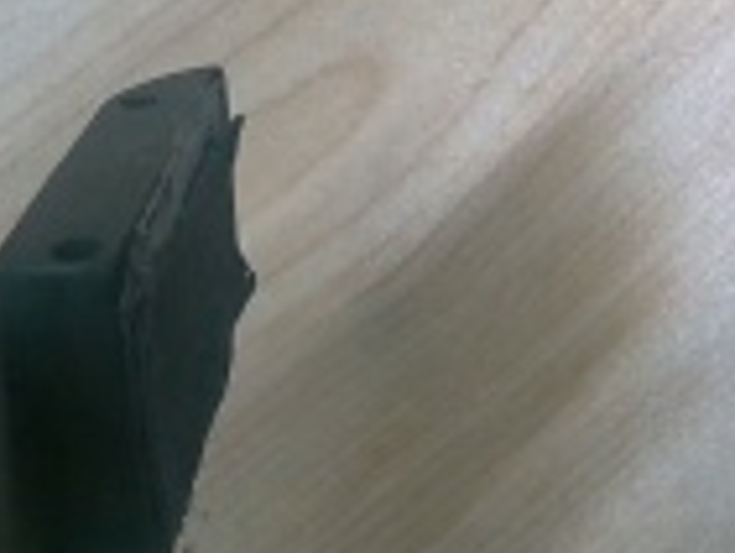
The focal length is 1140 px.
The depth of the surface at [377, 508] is 5 in.
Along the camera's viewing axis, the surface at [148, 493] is 3 in out.
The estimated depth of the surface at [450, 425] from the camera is 5 in.
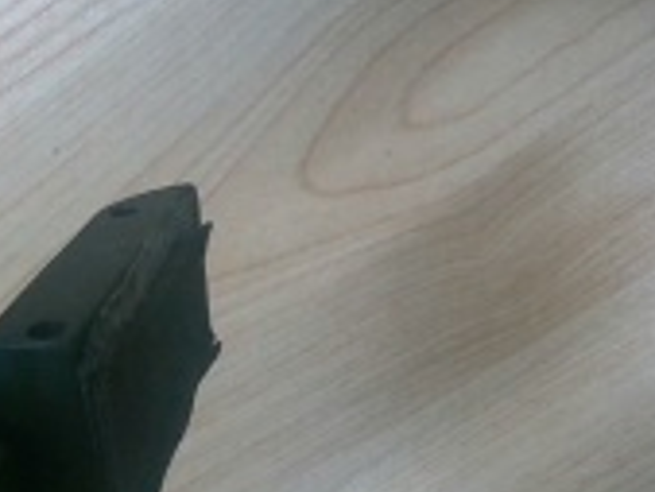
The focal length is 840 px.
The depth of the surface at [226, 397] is 6 in.
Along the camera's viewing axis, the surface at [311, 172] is 6 in out.
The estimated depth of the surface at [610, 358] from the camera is 6 in.
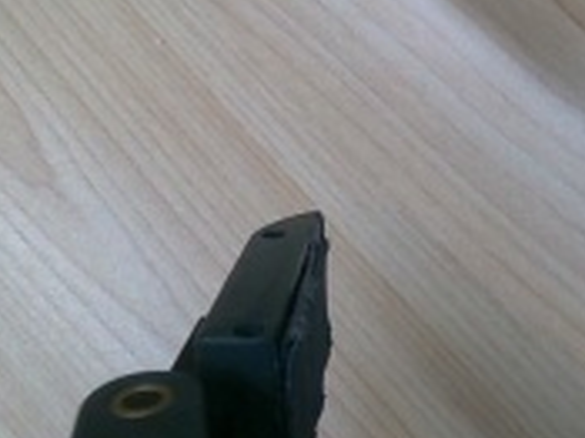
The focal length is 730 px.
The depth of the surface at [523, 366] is 6 in.
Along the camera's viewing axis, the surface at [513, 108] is 6 in out.
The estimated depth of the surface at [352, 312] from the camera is 6 in.
